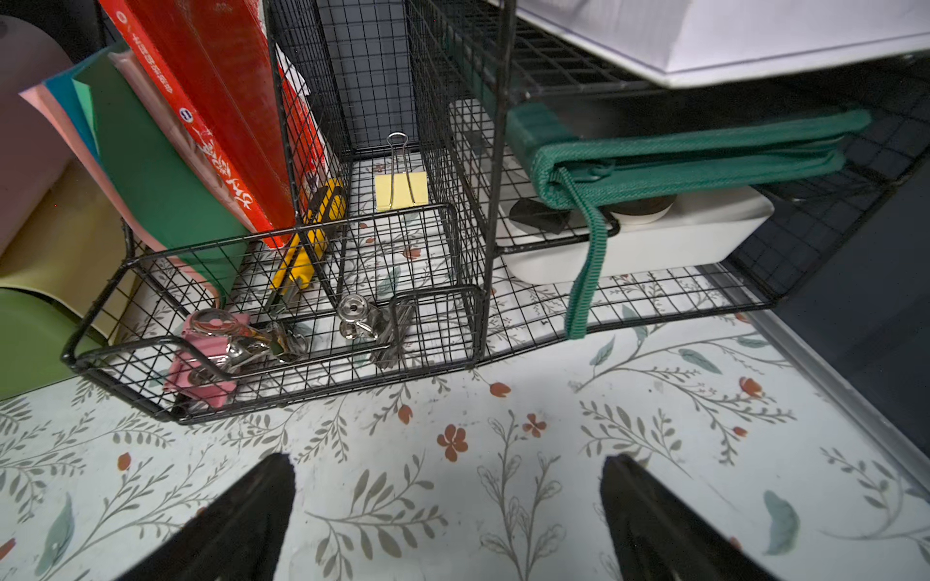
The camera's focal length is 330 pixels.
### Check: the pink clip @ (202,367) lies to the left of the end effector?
yep

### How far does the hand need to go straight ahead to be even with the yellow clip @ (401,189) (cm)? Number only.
25.7

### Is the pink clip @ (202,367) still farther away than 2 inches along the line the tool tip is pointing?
yep

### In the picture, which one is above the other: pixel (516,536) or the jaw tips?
the jaw tips

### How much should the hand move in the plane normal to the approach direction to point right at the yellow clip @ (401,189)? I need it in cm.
left by 5.0; up by 2.4

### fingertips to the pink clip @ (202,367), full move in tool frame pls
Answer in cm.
left by 13.9; down by 3.1; forward by 7.8

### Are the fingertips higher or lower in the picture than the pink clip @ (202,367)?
lower

